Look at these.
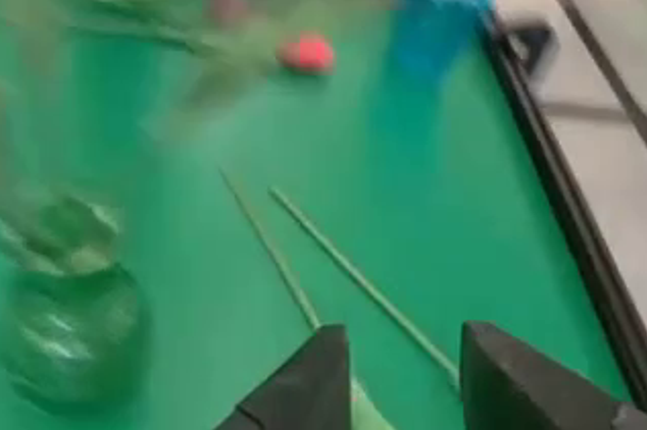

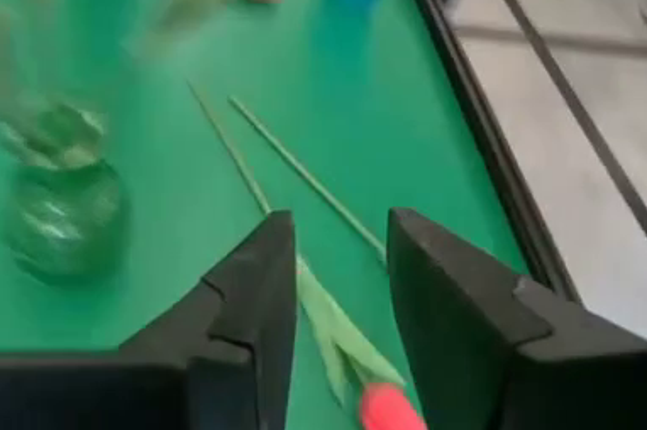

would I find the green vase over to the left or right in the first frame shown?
left

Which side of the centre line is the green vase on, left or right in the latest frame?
left

